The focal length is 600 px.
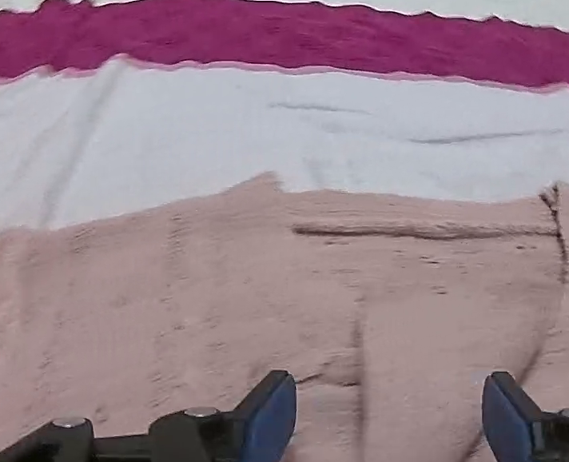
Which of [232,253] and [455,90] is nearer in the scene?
[232,253]

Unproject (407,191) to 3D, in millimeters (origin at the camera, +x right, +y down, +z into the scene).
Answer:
(66, -22, 321)

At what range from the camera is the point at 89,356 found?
0.222 meters

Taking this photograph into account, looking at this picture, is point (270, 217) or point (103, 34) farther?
point (103, 34)

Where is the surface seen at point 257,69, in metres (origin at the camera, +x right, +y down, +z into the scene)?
(-0.022, -0.120, 0.437)

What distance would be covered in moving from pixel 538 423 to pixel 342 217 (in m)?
0.199

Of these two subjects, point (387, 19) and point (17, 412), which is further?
point (387, 19)

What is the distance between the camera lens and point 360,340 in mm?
230

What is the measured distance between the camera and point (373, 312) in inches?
9.53

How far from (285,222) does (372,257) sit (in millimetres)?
44

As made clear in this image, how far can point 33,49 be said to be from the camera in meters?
0.466

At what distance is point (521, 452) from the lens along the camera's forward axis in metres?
0.099

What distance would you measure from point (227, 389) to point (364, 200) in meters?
0.132

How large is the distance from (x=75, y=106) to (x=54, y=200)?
10.1 centimetres

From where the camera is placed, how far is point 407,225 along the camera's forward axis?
0.288 metres

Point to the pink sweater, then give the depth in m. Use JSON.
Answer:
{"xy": [307, 320], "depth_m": 0.239}

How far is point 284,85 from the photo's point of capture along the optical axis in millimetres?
416

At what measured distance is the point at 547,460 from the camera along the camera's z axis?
0.092 meters
